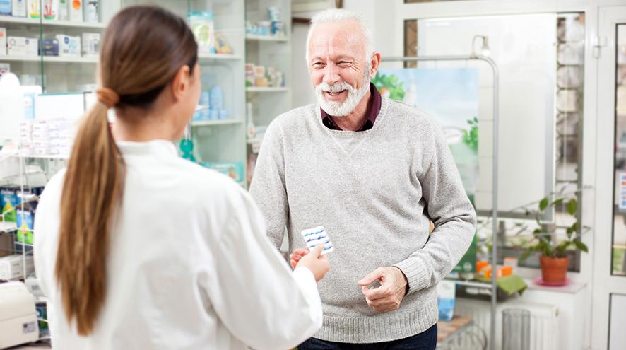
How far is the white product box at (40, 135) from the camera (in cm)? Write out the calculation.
Opposite edges: (32, 137), (49, 137)
True size ≈ 6.3 cm
Size in pixels = 49 - 32 = 17 px
Focal length ≈ 740 px
Depth = focal length × true size / size in pixels = 740 × 6.3 / 17 = 274.2 cm
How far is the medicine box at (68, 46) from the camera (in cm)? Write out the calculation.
Opposite edges: (55, 37), (80, 37)
True size ≈ 10.7 cm
Size in pixels = 80 - 55 = 25 px
Depth = focal length × true size / size in pixels = 740 × 10.7 / 25 = 316.7 cm
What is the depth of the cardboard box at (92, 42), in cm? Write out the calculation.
Opposite edges: (90, 32), (90, 55)
True size ≈ 10.1 cm
Size in pixels = 55 - 32 = 23 px
Depth = focal length × true size / size in pixels = 740 × 10.1 / 23 = 325.0 cm
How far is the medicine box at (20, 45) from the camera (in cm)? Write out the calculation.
Opposite edges: (7, 45), (38, 47)
True size ≈ 12.6 cm
Size in pixels = √((38 - 7)² + (47 - 45)²) = 31 px
Depth = focal length × true size / size in pixels = 740 × 12.6 / 31 = 300.8 cm
